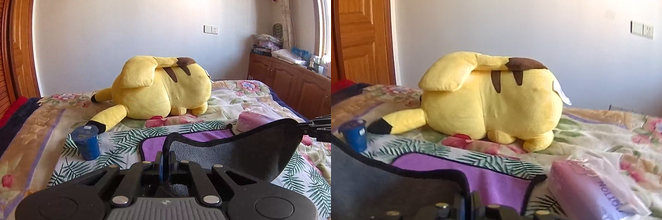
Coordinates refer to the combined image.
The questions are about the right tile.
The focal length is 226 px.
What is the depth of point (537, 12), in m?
1.232
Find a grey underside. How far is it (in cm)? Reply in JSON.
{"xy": [354, 187], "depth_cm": 18.7}
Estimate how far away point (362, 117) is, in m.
0.685
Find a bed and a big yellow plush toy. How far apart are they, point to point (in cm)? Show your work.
Bed: pixel (592, 138), depth ≈ 56.6 cm
Big yellow plush toy: pixel (491, 102), depth ≈ 54.1 cm
Offset in the image plane ≈ 30.9 cm
Depth offset = 56.6 − 54.1 = 2.5 cm
Straight-line distance = √(offset in the image plane² + depth offset²) = √(30.9² + 2.5²) = 31.0 cm
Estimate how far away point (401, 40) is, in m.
1.732
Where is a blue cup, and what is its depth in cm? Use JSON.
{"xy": [355, 134], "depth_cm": 46.2}
